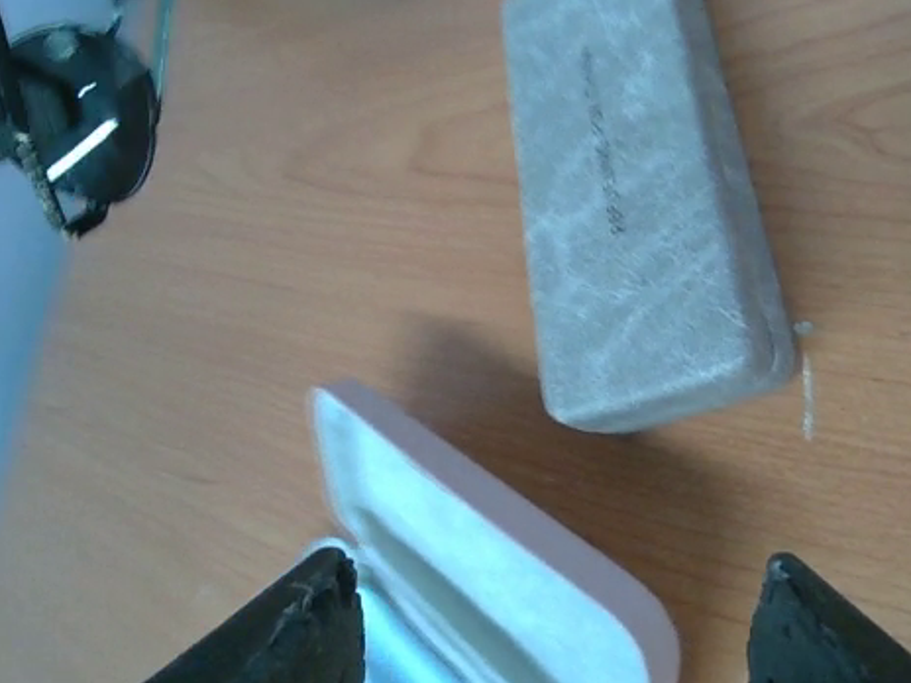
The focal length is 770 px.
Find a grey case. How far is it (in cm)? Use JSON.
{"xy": [652, 273], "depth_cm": 20.9}
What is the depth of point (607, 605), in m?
0.184
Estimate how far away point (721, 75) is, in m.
0.233
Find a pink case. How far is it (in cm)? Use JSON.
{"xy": [560, 640], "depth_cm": 22.8}
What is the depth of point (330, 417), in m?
0.285
